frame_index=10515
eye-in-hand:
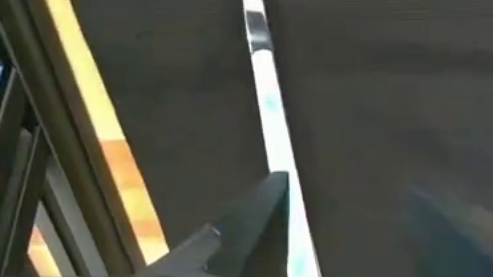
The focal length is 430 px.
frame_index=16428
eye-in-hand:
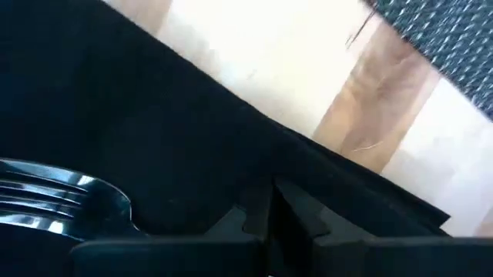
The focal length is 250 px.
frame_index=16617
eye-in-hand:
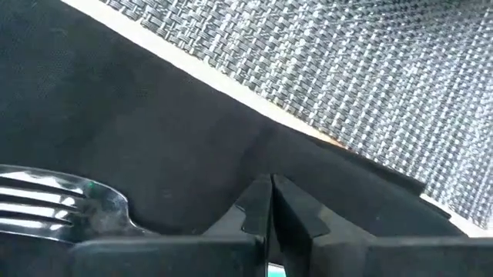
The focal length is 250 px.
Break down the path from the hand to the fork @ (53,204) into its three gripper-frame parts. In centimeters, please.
The move is 9.5 cm left, 0.7 cm down and 0.5 cm back.
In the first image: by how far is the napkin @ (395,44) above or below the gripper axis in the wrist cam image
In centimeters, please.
Offset is 3.1 cm up.
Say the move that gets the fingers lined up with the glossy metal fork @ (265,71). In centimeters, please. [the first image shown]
2.4 cm left and 2.1 cm up.
